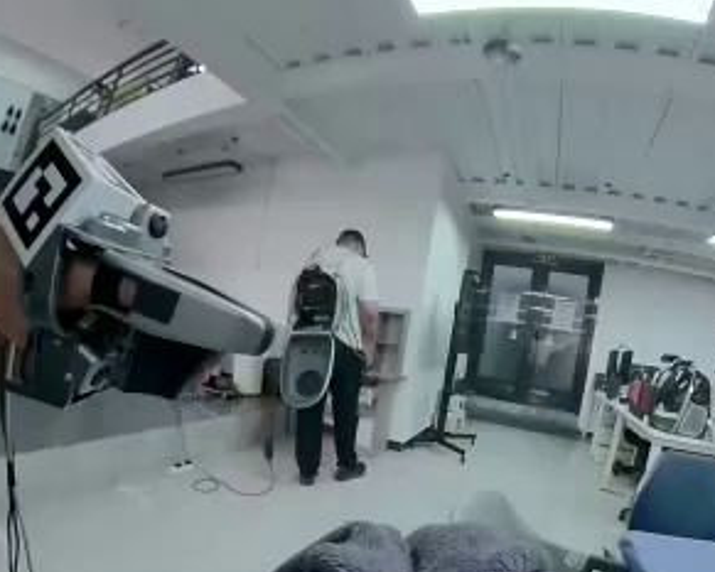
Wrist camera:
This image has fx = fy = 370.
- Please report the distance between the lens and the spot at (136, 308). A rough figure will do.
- 21 cm
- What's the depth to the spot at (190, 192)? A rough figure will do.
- 523 cm
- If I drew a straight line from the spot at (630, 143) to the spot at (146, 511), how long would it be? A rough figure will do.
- 436 cm
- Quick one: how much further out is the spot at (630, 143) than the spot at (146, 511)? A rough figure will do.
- 90 cm
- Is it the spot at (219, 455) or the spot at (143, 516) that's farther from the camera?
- the spot at (219, 455)
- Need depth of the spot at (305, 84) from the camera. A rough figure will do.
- 283 cm
